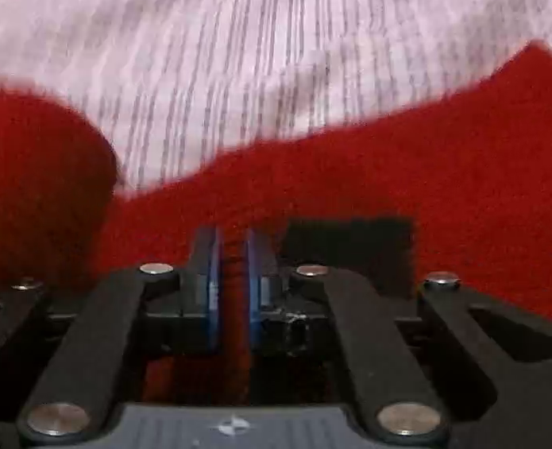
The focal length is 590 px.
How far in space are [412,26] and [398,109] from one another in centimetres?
5.1

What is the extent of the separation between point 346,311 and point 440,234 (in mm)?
70

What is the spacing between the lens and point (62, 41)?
24.4 centimetres

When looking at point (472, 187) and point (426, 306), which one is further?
point (472, 187)

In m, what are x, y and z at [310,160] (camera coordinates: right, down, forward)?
(0.011, -0.019, 0.179)

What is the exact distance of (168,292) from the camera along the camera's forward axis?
0.341ft

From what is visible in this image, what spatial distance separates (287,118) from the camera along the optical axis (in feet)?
0.658

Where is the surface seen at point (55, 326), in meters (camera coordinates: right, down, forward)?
(-0.035, 0.017, 0.091)

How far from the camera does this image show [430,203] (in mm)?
162

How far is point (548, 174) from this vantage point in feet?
0.529

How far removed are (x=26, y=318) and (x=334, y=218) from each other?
8.8 cm

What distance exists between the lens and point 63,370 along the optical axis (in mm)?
73

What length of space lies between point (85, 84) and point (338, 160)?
0.107m

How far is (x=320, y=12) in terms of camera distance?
0.808 ft

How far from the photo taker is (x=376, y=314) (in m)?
0.091

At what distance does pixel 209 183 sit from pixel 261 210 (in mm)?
21

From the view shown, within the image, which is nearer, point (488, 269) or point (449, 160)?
point (488, 269)

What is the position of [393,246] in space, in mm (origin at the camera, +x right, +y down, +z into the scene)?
(28, 6, 143)

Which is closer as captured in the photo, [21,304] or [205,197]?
[21,304]

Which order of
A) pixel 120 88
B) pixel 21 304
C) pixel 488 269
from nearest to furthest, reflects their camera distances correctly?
pixel 21 304 < pixel 488 269 < pixel 120 88

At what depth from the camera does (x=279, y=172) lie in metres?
0.176

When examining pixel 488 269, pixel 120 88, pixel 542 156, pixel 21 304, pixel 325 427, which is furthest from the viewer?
pixel 120 88
